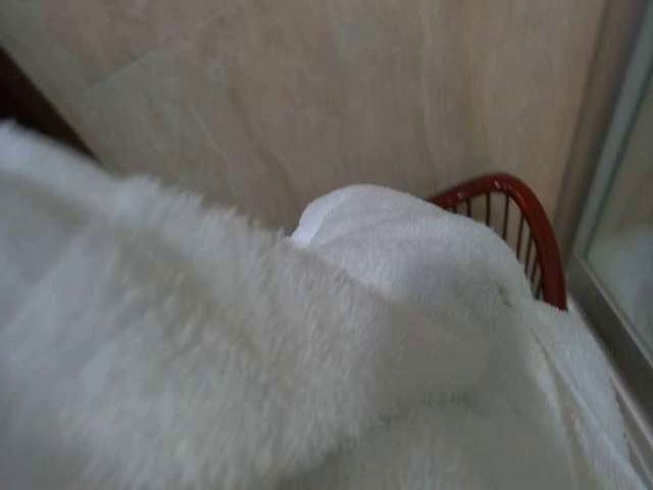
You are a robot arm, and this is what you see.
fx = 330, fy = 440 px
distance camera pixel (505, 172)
Pixel (505, 172) sits about 0.402 meters away.

